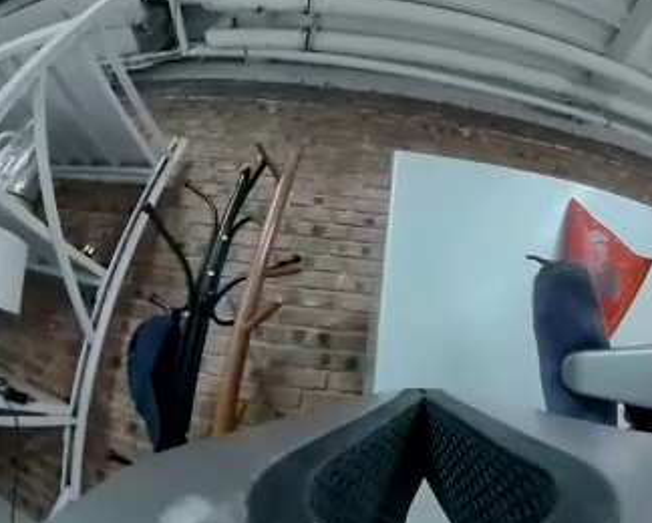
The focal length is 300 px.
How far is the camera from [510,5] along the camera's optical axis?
100.9cm

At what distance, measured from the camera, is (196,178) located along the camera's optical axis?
1.183 metres

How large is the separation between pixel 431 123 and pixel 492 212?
43.63 inches

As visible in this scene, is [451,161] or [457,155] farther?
[457,155]

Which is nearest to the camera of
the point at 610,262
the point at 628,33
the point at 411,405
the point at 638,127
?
the point at 411,405

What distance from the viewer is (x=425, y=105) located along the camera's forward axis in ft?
4.229

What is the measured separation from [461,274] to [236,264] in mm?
846

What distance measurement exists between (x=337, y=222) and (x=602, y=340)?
953 mm

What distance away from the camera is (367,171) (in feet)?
3.727

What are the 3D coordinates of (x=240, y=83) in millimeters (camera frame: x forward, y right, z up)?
(1424, -463, 866)

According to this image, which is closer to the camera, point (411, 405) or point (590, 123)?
point (411, 405)

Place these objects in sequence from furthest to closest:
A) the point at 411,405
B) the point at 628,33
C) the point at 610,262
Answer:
the point at 628,33 → the point at 610,262 → the point at 411,405

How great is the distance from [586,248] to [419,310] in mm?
201

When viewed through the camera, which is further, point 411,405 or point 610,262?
point 610,262

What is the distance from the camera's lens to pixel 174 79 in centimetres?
148.4

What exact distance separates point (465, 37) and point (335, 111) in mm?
707

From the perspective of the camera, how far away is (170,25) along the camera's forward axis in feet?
4.110

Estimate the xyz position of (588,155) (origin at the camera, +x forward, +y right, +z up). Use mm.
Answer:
(1122, 1308, 547)

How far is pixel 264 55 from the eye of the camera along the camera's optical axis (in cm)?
122.0

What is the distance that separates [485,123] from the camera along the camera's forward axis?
1.230 m

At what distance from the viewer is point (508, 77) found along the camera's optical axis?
1.026 metres

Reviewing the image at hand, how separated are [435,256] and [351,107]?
3.973ft

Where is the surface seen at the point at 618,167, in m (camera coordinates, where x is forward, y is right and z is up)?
(1.083, 1.510, 0.497)
